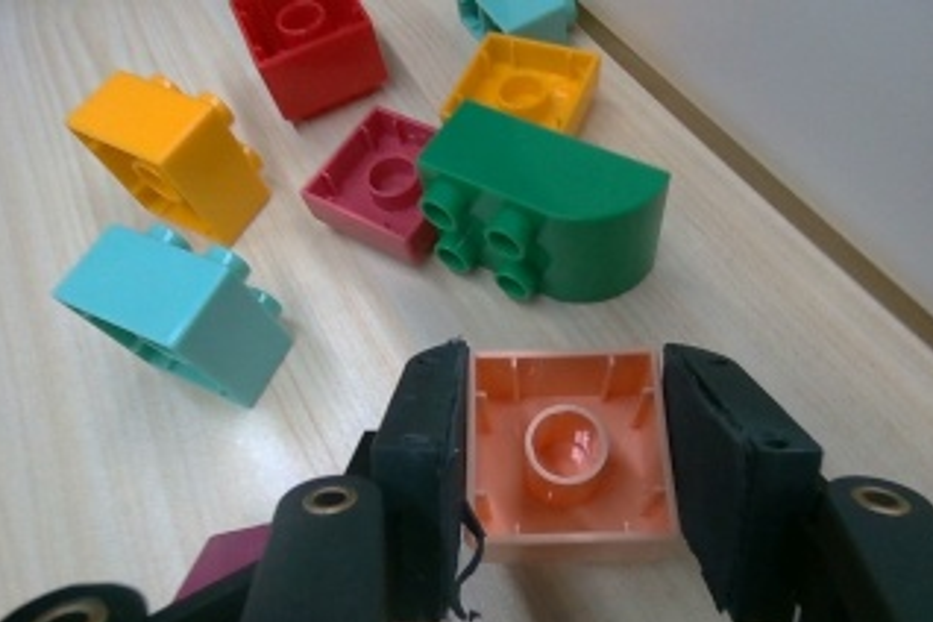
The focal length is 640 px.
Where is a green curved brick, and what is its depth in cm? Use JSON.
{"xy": [544, 206], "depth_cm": 12.2}
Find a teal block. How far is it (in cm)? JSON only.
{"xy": [165, 297], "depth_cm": 12.0}
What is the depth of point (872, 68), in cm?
10.7
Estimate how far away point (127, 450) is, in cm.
14.1
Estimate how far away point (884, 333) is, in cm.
13.6
